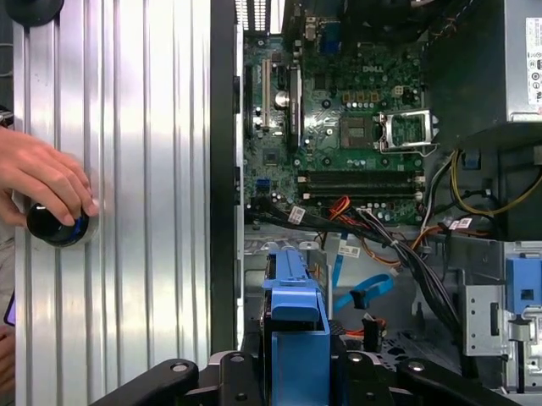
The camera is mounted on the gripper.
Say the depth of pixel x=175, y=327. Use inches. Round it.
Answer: 18 in.
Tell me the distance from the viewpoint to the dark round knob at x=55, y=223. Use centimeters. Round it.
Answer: 39 cm.
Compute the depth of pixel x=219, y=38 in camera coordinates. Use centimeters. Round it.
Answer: 27 cm.
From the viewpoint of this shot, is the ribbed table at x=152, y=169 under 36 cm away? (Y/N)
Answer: N.
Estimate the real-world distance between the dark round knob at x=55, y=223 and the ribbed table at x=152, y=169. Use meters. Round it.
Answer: 0.13 m.
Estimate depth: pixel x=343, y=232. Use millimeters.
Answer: 365 mm.
